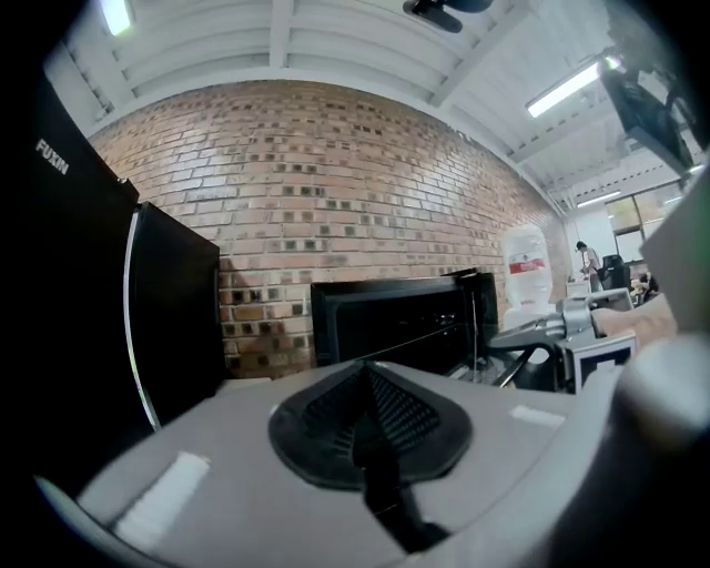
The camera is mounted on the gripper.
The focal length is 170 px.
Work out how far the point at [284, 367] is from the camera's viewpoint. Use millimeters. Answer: Somewhere near 549 millimeters.
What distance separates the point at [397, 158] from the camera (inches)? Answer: It's 31.5 inches away.
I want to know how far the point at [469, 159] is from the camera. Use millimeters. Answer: Depth: 1061 millimeters.
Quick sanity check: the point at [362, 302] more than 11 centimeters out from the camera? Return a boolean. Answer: true
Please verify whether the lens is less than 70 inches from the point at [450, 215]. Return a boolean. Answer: true
